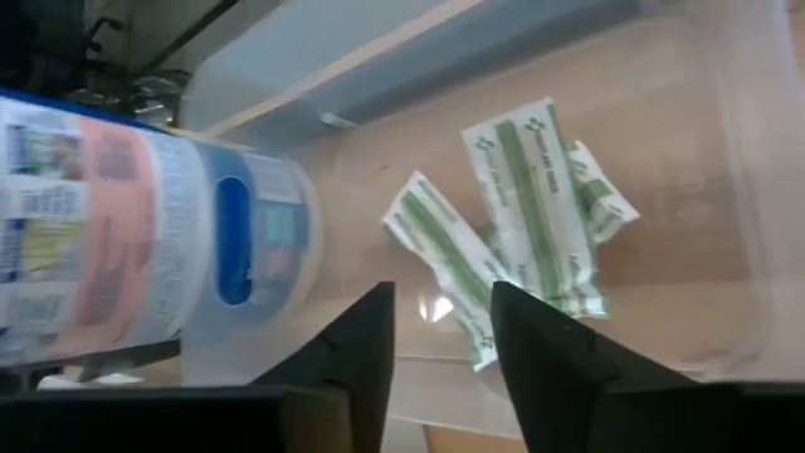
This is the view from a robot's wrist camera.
Does the green strip at pixel [535, 215] show up to the left of the hand in the frame?
A: No B: Yes

A

After a forward step of 2cm, would the gripper's fingertips sit beyond the green strip at pixel [535, 215]?
A: No B: Yes

A

Quick check: if the gripper pushes 4.5cm straight ahead, do the fingertips go beyond the green-and-white strip at pixel [423, 220]?
A: Yes B: No

B

Say whether the green-and-white strip is within 2cm of the line the gripper points along.
A: Yes B: No

A

